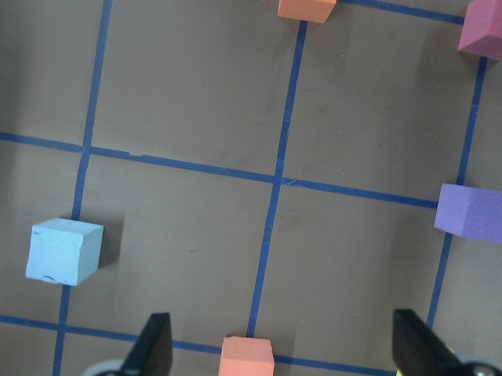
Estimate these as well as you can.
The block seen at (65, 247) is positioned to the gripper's left.
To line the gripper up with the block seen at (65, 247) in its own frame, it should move 223 millimeters to the left and 36 millimeters down.
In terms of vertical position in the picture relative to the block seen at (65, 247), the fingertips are further down.
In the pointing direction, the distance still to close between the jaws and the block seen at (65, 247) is 246 millimeters.
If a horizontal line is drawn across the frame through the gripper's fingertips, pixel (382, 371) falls below it.
